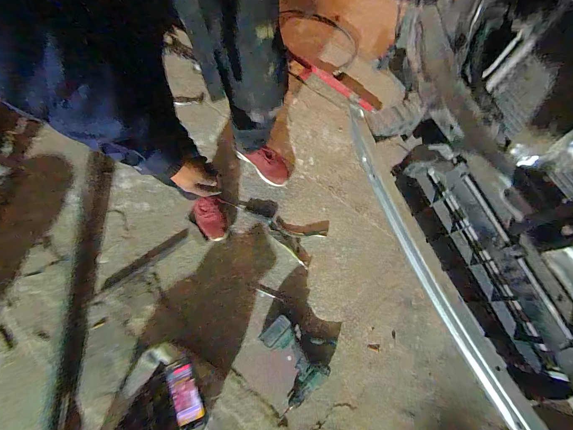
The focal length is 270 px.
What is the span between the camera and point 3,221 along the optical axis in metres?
1.032

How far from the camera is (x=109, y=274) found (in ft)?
3.090

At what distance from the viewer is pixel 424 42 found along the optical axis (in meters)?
0.581

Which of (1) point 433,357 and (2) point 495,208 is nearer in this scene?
(2) point 495,208

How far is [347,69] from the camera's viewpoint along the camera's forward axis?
1342 millimetres

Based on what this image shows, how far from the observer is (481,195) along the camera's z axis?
55.8cm

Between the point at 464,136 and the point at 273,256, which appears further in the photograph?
the point at 273,256

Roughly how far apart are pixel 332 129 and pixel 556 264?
0.906 m

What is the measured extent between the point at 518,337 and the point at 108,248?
1.182 metres

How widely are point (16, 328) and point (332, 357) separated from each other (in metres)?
1.033

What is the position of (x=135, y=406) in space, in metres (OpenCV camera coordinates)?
(-0.394, 0.499, 0.704)

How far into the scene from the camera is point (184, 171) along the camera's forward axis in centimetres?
54.3

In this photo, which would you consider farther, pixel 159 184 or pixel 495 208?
pixel 159 184

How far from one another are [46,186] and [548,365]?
169.5cm

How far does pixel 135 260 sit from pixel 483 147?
1055 millimetres

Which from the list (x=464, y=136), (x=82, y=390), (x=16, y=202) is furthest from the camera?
(x=16, y=202)

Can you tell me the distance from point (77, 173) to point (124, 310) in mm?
546

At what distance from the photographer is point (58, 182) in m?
1.189

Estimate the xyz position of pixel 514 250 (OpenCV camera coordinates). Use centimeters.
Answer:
(43.4, 6.7, 51.5)

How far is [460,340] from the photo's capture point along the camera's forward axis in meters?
0.537

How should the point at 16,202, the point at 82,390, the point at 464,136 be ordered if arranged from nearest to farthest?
the point at 464,136
the point at 82,390
the point at 16,202

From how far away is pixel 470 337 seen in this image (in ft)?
1.666

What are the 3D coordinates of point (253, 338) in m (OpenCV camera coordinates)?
(-0.109, 0.405, 0.884)
